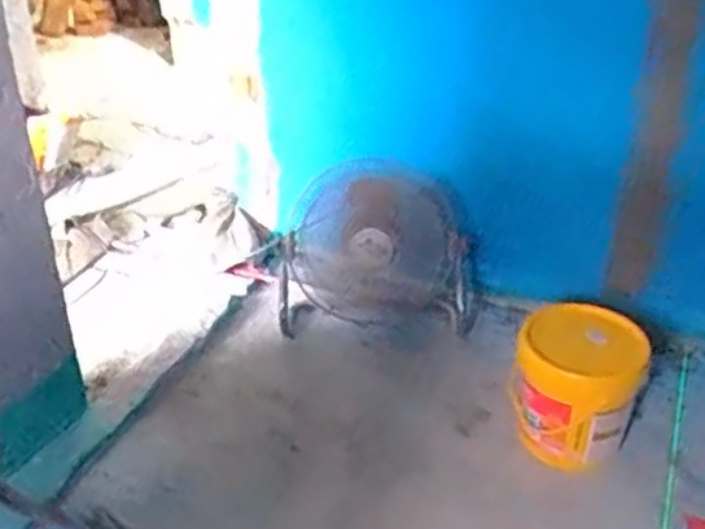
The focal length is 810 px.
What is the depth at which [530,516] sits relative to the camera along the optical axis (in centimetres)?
155.3

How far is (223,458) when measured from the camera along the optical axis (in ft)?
5.497

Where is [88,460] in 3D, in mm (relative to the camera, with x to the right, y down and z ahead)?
(-516, 384, 1592)

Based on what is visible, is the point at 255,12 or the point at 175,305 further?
the point at 175,305

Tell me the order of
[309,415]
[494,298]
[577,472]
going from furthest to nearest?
[494,298]
[309,415]
[577,472]

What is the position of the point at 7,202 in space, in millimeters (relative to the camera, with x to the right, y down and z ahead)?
(-556, -99, 1314)

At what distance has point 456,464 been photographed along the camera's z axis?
5.403 ft

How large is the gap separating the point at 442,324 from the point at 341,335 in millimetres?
245

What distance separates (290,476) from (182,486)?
0.713 ft

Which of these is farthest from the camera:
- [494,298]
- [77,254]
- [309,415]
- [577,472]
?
[77,254]

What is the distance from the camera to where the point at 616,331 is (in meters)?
1.598

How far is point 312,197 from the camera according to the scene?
6.415 feet

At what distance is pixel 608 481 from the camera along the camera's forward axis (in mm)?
1514

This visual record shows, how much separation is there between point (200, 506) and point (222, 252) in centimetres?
81.6

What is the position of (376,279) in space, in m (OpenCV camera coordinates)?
(0.056, 0.035, 1.902)

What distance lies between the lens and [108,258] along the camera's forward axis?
224.4 cm

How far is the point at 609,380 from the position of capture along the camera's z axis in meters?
1.431

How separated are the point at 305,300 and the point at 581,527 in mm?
848

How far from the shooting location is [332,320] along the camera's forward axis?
1966 millimetres

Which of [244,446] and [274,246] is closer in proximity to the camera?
[244,446]

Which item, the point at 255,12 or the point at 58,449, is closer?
the point at 58,449

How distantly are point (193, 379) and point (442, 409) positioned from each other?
556 millimetres

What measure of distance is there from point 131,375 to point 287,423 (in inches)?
13.54
